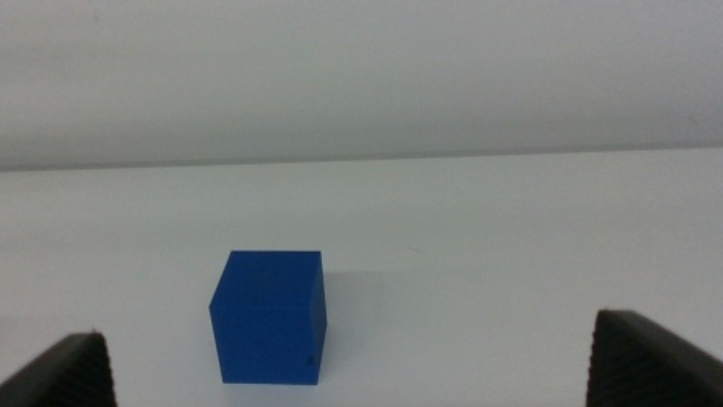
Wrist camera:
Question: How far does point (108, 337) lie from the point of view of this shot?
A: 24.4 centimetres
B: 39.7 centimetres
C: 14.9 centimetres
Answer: B

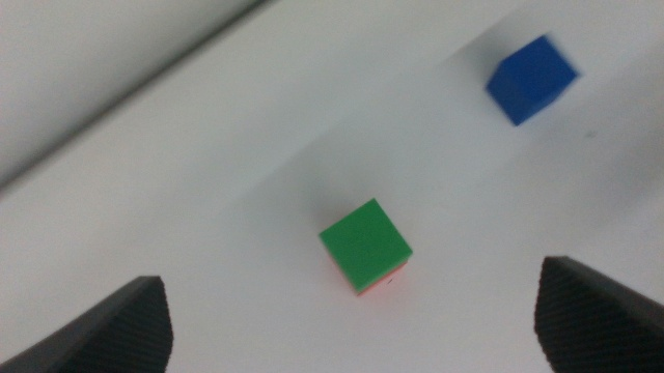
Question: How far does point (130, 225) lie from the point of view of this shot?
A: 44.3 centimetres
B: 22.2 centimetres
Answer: A

